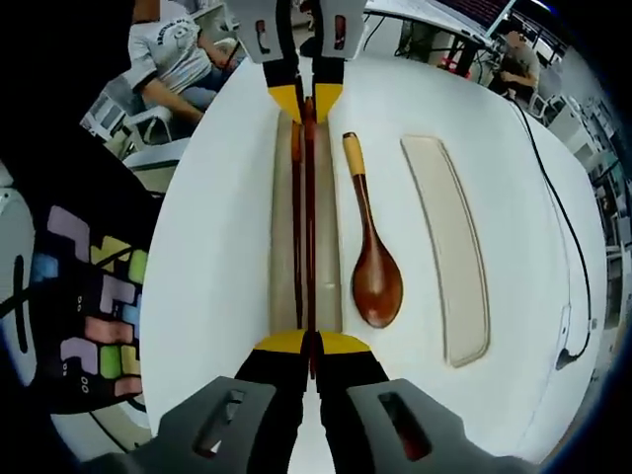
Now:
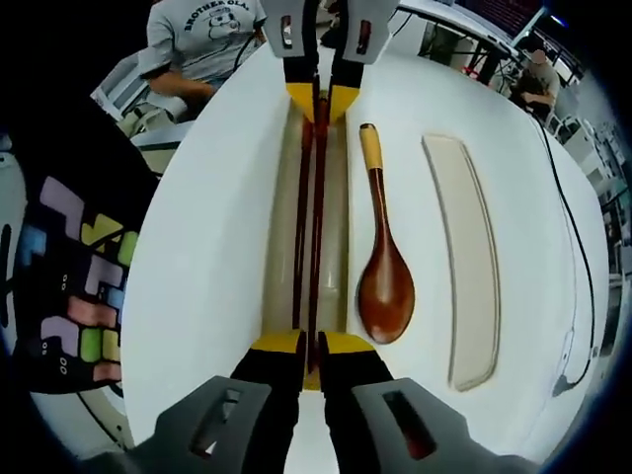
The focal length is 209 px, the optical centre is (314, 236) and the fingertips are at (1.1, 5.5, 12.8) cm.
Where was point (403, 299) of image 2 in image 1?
[392, 287]
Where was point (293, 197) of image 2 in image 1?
[288, 204]
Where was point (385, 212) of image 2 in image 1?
[370, 213]
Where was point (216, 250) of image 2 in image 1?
[222, 259]
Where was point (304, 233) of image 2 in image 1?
[300, 235]
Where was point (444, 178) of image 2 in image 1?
[424, 177]
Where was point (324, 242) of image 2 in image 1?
[318, 244]
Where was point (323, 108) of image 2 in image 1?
[308, 107]
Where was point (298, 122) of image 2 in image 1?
[286, 132]
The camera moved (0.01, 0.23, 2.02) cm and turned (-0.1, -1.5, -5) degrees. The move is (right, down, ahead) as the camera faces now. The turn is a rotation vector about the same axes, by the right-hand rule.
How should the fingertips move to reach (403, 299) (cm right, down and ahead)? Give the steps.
In image 1: (392, 287)
Lens distortion: too large to triangulate
Depth ~ 12.1 cm
Right of the camera ~ 5.7 cm
Down from the camera ~ 4.1 cm
Offset = (right, down, depth) - fingertips = (5.7, 4.1, 12.1) - (1.1, 5.5, 12.8) = (4.6, -1.4, -0.7) cm
If I closed now, would that point be between the fingertips? maybe
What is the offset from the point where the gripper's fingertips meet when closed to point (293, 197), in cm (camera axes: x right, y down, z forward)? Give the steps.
In image 1: (288, 204)
Lens distortion: small
Corrected for the turn = (288, 204) rotated by (0.1, 1.5, 5) degrees = (296, 202)
Disparity in y = 202 - 197 = 5 px, too small to triangulate
Depth ~ 15.4 cm
Right of the camera = (x - centre x) * depth / focal length = (293 - 314) * 15.4 / 209 = -1.5 cm
Down from the camera = (y - centre y) * depth / focal length = (197 - 236) * 15.4 / 209 = -2.9 cm
Offset = (right, down, depth) - fingertips = (-1.5, -2.9, 15.4) - (1.1, 5.5, 12.8) = (-2.6, -8.4, 2.6) cm
If I closed now, would that point be between the fingertips? no
